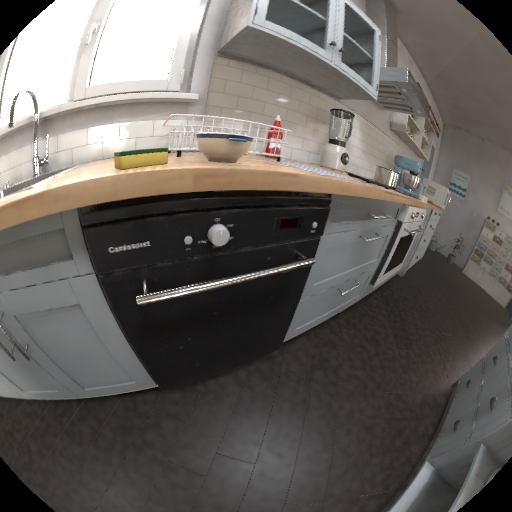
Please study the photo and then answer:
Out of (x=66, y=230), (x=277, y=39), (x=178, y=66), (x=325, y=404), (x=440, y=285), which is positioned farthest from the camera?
(x=440, y=285)

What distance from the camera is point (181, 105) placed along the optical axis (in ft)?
2.06

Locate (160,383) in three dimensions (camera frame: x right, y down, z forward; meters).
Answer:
(-0.364, 0.486, 0.574)

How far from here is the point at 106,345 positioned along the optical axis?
1.267 ft

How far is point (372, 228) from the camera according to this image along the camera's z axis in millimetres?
776

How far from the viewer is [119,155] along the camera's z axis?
9.34 inches

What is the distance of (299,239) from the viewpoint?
52.5 centimetres

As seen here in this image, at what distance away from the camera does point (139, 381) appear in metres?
0.53

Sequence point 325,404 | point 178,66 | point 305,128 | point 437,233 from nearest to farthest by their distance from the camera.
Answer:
1. point 178,66
2. point 325,404
3. point 305,128
4. point 437,233

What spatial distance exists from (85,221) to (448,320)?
102.01 inches

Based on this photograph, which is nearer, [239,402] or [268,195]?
[268,195]

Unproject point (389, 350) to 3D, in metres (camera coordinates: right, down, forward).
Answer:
(0.909, 0.643, 1.008)

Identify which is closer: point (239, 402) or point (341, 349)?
point (239, 402)

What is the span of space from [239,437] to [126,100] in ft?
4.70

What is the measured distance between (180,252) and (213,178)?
0.518 feet

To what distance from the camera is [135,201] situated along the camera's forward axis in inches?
11.61

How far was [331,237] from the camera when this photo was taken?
2.067 feet

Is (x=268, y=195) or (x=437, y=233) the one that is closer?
(x=268, y=195)

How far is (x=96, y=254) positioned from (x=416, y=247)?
8.230ft

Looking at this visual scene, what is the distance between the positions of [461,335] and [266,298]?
2169mm

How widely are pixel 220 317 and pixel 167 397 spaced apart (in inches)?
22.80

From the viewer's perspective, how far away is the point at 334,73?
0.59 m

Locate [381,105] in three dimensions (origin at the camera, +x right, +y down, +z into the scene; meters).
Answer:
(1.073, -1.287, 1.075)
